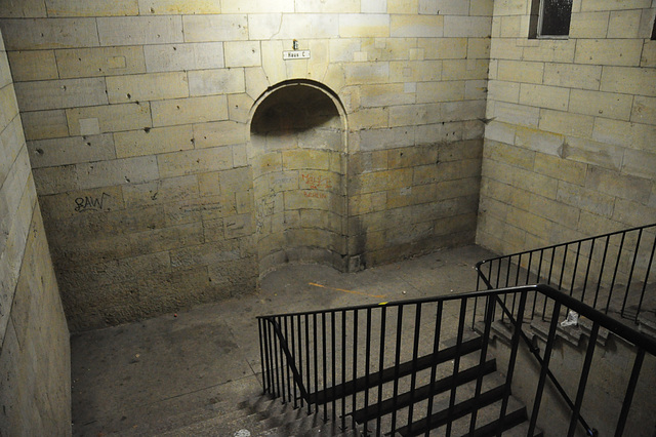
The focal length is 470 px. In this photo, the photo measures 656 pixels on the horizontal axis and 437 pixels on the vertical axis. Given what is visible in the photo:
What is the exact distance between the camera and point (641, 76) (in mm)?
5703

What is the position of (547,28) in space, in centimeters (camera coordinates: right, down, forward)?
(321, -277, 687)

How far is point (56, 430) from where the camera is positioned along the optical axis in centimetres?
372

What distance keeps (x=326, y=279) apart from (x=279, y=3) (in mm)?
4107

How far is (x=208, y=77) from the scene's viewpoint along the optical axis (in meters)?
5.93

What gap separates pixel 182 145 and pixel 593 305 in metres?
5.27

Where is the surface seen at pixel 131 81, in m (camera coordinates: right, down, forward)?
(-2.32, -1.62, 5.58)

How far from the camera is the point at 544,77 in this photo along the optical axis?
6.86m

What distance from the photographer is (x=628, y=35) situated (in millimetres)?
5754

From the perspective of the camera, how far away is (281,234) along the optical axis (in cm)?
809

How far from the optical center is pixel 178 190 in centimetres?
620

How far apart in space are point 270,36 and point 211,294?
144 inches

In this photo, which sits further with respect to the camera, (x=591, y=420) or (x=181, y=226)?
(x=181, y=226)

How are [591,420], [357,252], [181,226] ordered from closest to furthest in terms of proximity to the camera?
[591,420], [181,226], [357,252]

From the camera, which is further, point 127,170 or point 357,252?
point 357,252

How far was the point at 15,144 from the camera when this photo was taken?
4586 mm

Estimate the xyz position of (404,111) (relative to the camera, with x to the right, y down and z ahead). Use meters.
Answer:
(1.18, -1.65, 7.28)

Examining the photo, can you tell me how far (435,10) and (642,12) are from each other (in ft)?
8.68

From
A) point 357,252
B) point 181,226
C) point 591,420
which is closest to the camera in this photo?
point 591,420

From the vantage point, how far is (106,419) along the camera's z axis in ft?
15.9

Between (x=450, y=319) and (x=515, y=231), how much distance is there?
2313mm

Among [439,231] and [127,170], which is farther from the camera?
[439,231]

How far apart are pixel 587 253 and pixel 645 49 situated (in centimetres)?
274
